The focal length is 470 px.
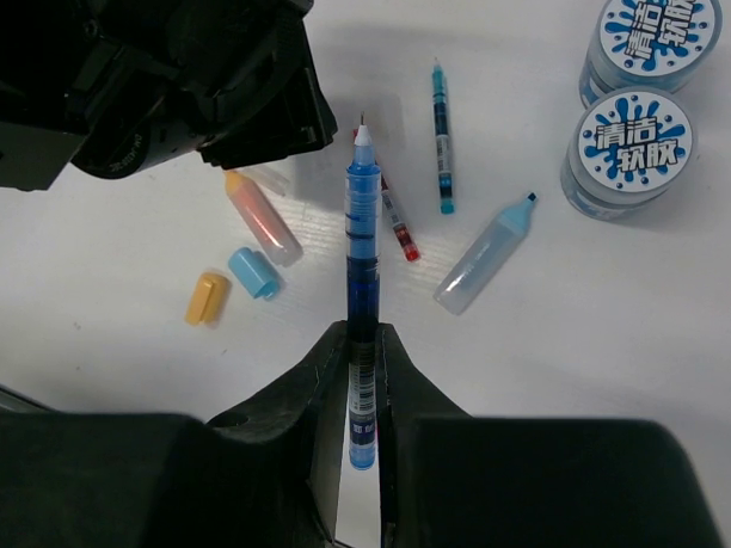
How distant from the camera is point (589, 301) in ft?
1.05

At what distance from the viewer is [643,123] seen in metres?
0.25

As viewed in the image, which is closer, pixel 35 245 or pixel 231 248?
pixel 231 248

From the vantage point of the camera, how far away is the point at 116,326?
1.439 ft

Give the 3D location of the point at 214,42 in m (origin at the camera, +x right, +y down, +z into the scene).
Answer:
(-0.055, -0.084, 0.170)

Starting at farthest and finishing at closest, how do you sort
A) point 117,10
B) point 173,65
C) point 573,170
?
1. point 573,170
2. point 173,65
3. point 117,10

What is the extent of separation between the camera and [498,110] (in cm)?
34.6

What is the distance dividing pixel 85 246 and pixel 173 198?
0.11 meters

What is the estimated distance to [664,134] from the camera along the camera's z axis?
0.820ft

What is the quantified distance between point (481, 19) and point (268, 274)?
0.26 m

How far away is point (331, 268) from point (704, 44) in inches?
10.88

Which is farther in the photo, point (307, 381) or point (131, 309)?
point (131, 309)

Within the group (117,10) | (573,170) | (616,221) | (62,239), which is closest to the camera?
(117,10)

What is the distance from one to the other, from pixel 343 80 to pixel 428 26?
0.259 ft

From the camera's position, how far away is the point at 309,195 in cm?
38.8

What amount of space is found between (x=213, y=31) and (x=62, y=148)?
0.07 m

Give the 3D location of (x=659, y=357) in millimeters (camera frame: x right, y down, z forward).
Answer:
(196, 56, 303)

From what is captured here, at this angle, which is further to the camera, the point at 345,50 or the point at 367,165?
the point at 345,50

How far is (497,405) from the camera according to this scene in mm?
333

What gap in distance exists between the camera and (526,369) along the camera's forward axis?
329 mm

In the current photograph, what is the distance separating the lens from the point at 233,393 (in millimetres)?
398

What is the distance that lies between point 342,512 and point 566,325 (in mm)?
270

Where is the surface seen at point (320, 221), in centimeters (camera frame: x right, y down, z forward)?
(-3.6, -4.3, 38.3)
